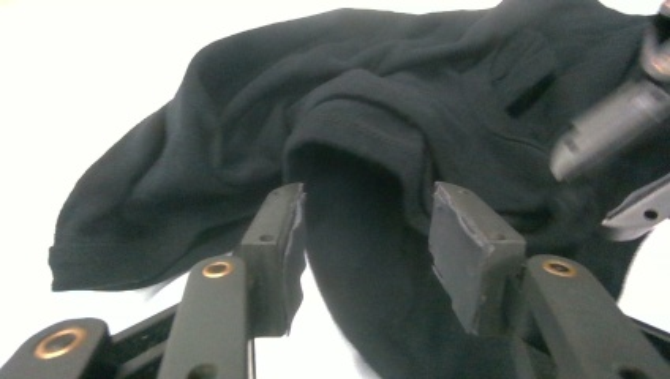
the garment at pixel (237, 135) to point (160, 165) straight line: 3.6cm
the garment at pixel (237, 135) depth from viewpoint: 15.4cm
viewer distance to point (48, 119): 22.5cm
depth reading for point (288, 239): 7.6cm
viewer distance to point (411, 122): 13.6cm
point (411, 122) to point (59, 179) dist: 19.9cm
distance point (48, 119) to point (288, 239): 24.1cm
